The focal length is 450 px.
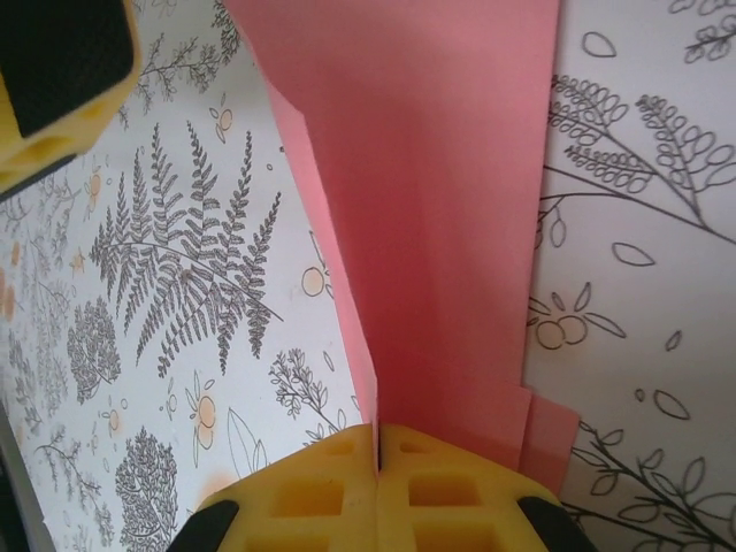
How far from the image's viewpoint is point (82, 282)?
24.0 centimetres

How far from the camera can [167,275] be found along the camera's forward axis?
6.93 inches

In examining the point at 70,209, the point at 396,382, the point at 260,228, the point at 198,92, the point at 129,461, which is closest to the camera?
the point at 396,382

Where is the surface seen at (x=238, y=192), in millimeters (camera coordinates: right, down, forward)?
(-44, -27, 147)

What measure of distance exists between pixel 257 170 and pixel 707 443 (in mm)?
128

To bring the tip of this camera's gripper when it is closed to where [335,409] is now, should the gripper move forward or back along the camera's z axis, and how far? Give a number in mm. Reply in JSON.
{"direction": "forward", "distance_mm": 20}

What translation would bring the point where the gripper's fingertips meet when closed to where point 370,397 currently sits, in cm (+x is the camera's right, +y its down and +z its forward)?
(-0.1, -0.9, 0.5)

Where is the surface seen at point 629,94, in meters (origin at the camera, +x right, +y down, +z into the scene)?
(0.043, -0.030, 0.074)

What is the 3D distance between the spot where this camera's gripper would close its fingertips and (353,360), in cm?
2.2

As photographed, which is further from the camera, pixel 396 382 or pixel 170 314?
pixel 170 314

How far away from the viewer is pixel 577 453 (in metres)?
0.076

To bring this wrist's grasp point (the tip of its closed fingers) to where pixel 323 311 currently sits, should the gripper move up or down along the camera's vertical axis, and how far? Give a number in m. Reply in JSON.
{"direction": "up", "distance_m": 0.026}

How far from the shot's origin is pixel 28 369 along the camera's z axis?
30.2 cm

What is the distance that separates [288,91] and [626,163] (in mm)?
89

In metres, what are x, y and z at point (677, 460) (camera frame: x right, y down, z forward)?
(0.046, 0.028, 0.066)

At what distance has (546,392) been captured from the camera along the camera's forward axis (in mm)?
80

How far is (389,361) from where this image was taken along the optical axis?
0.094 metres

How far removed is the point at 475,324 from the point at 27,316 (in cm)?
34.5

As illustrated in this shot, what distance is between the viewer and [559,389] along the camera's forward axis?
78 mm

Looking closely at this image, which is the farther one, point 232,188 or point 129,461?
point 129,461

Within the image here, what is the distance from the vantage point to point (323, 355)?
117 mm

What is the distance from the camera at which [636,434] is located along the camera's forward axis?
70 mm

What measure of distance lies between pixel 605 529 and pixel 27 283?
1.228 feet

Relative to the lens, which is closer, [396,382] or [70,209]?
[396,382]

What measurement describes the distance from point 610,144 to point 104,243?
0.751 ft

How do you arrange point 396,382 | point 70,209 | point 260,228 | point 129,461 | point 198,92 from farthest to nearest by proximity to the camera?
point 70,209
point 129,461
point 198,92
point 260,228
point 396,382
